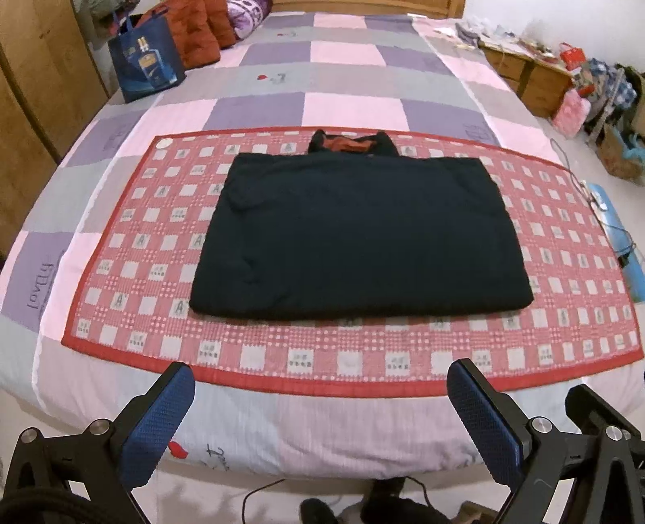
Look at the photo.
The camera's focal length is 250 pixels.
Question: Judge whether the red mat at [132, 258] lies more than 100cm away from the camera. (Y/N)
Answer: N.

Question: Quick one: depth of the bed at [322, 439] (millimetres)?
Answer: 310mm.

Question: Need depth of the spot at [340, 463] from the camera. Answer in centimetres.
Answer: 29.4cm.

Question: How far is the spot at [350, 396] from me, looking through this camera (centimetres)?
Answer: 34.3cm.

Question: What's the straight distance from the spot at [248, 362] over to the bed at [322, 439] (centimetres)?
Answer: 16.4cm.

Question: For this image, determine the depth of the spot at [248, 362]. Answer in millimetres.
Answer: 372mm.

